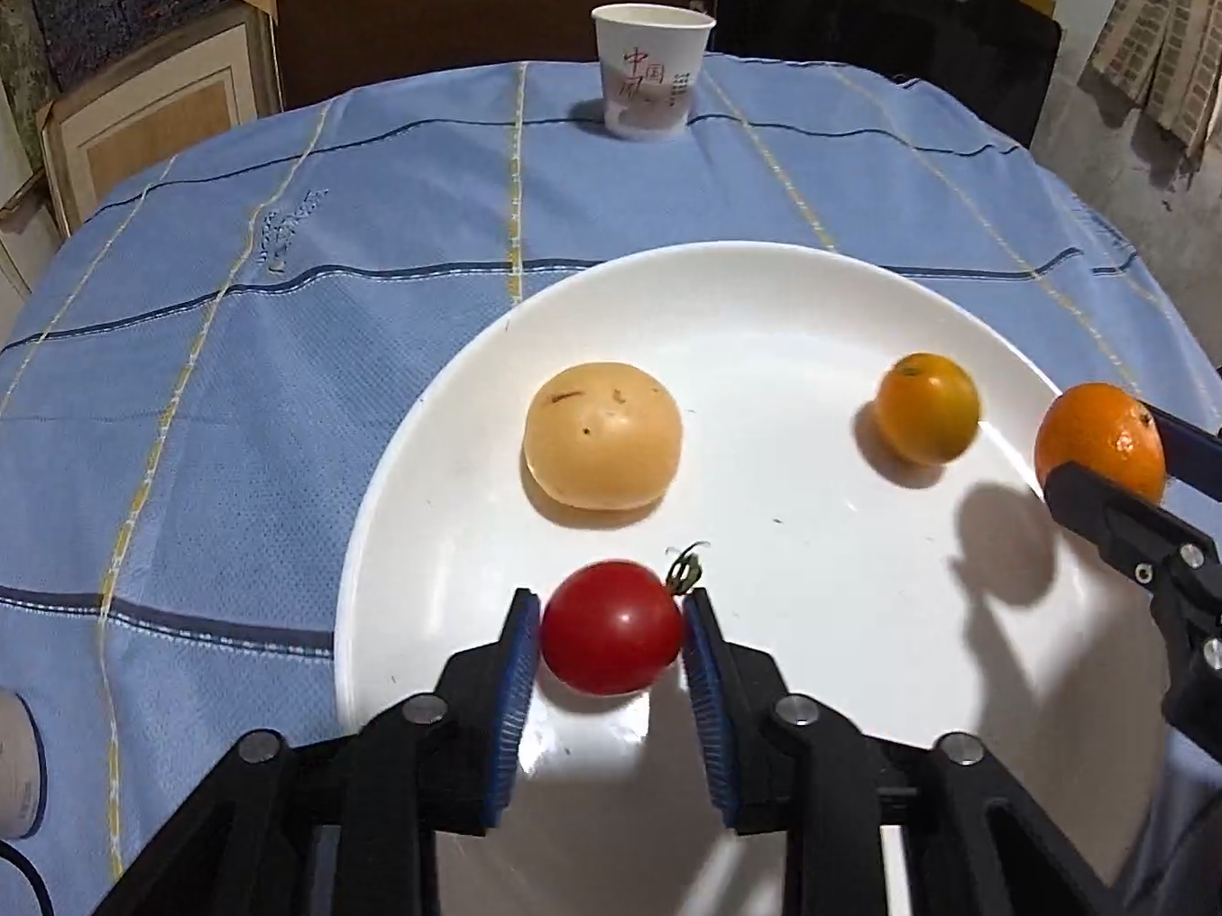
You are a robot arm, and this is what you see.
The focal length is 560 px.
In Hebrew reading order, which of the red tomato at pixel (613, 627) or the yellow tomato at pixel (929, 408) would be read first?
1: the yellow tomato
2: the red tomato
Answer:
1
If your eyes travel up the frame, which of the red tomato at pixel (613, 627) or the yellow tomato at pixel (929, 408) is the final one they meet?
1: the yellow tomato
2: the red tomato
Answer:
1
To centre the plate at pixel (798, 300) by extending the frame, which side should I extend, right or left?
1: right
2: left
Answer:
1
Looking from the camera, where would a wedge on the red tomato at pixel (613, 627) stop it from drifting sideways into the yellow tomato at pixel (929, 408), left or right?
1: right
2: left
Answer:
1
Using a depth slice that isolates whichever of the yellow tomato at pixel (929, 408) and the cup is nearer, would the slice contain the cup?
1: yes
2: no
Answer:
2
